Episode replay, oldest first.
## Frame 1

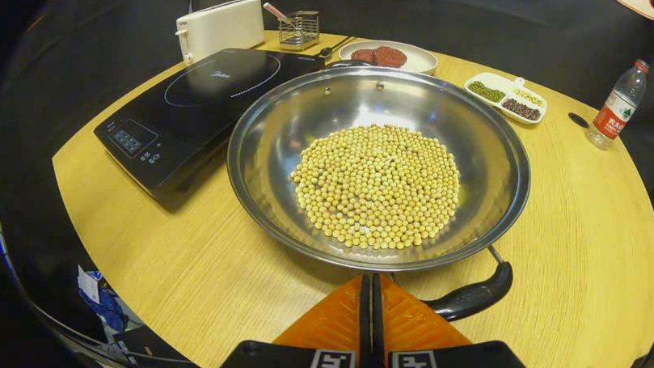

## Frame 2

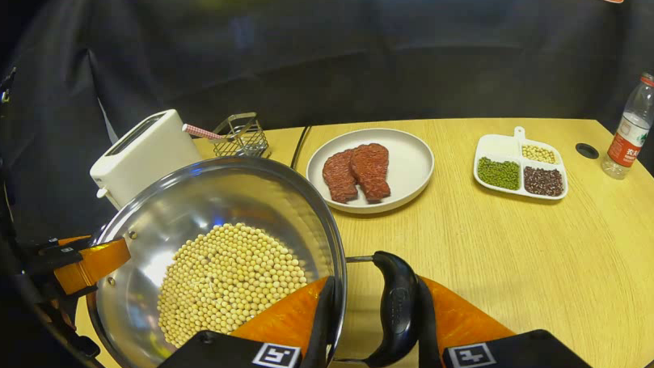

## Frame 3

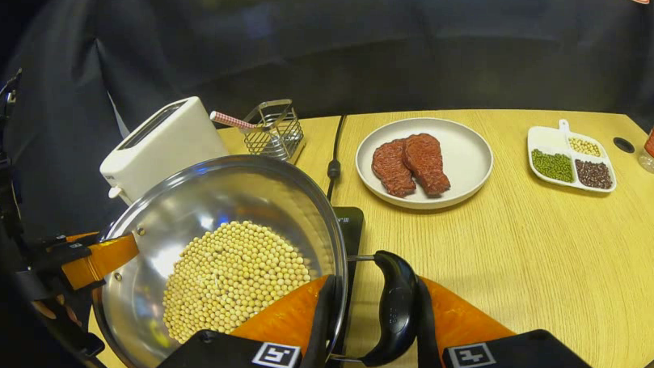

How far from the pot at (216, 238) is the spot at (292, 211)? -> 10.2 centimeters.
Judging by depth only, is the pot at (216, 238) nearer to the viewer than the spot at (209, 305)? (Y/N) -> N.
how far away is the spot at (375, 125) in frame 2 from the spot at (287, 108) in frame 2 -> 23.6 centimeters.
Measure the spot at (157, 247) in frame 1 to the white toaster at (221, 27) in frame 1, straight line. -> 52.6 centimeters.
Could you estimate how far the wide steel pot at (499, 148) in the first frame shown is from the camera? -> 21.4 centimeters.
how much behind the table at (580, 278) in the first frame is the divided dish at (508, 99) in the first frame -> 22.7 centimeters.
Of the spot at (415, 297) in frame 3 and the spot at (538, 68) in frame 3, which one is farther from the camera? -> The spot at (538, 68) in frame 3.
